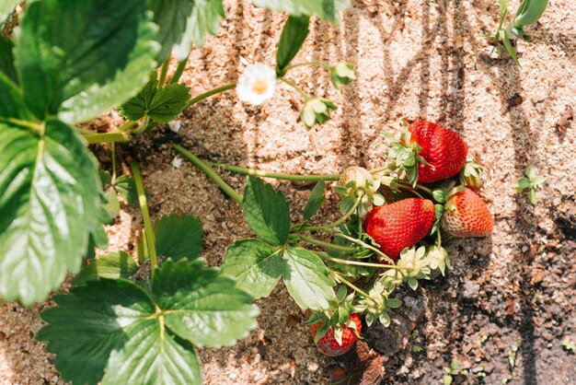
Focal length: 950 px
Operator: Checking: how far is the green strawberry leaf located at 202,304 from my camera right now?
Robot: 45.2 cm
Operator: The green stem located at 276,174 is how far from the camera?
Robot: 51.9 cm
Operator: How far does the red ripe strawberry located at 399,224 lie from the point of view of this shot?
Robot: 51.0 cm
Operator: What depth would a depth sensor at the camera report for point 236,259?
Robot: 48.8 cm
Operator: Between the red ripe strawberry located at 399,224 and the green stem located at 276,174, how far is it?
Robot: 7.2 cm
Operator: Need depth of point 371,142 from the camera.
Robot: 54.5 cm
